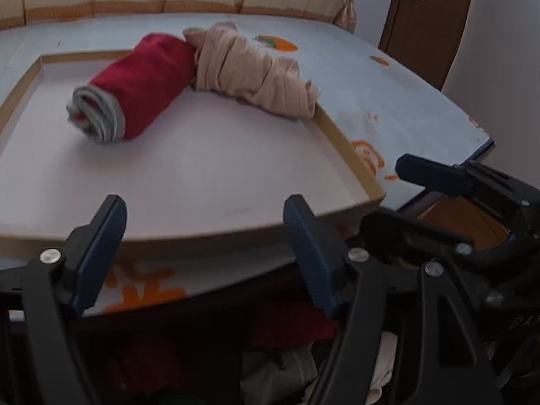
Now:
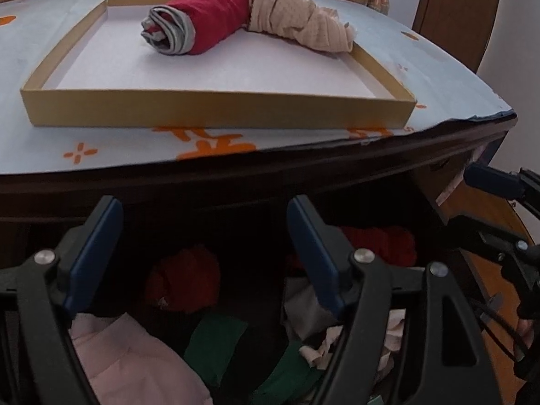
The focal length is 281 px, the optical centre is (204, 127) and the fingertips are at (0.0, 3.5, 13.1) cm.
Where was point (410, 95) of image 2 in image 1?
[379, 186]
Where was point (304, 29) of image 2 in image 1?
[258, 92]
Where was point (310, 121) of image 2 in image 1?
[254, 241]
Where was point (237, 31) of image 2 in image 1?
[182, 93]
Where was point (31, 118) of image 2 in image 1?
out of view
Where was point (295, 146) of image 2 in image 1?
[230, 284]
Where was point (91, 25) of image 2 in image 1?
[21, 97]
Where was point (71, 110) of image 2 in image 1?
out of view
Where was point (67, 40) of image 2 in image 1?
out of view
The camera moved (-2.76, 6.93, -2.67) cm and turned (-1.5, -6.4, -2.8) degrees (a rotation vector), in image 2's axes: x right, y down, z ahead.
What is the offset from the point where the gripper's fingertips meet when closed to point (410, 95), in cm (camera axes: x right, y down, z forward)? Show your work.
In image 1: (379, 186)
Lens distortion: too large to triangulate
Estimated depth ≈ 18.2 cm
Right of the camera ≈ 16.7 cm
Down from the camera ≈ -2.6 cm
Offset = (right, down, depth) - fingertips = (16.7, -2.6, 18.2) - (0.0, 3.5, 13.1) = (16.7, -6.1, 5.1) cm
Would the fingertips close on that exact spot? no
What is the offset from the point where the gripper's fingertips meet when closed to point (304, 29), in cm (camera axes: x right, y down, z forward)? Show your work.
In image 1: (258, 92)
Lens distortion: too large to triangulate
Estimated depth ≈ 27.5 cm
Right of the camera ≈ 10.8 cm
Down from the camera ≈ -10.5 cm
Offset = (right, down, depth) - fingertips = (10.8, -10.5, 27.5) - (0.0, 3.5, 13.1) = (10.8, -14.0, 14.4) cm
Would the fingertips close on that exact spot? no
